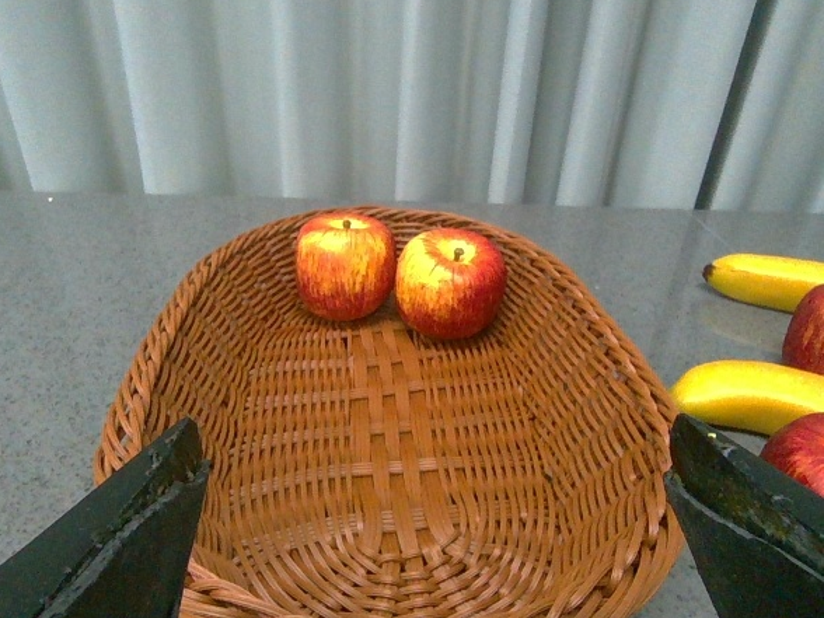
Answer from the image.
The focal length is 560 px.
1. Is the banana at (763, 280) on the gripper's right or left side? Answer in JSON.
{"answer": "right"}
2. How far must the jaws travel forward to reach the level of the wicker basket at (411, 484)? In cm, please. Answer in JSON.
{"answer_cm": 11.4}
